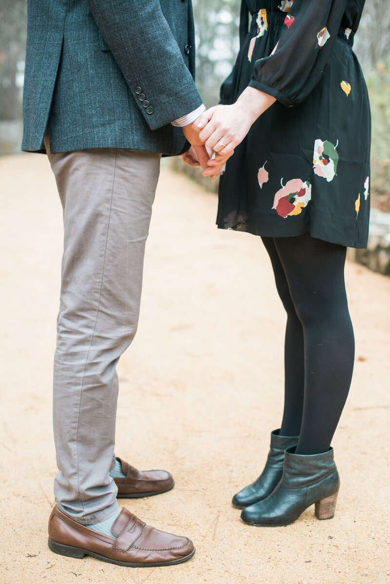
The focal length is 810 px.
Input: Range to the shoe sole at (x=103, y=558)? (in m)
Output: 1.61
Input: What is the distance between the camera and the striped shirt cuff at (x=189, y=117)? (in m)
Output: 1.56
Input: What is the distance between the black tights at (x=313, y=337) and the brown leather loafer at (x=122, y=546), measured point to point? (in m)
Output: 0.57
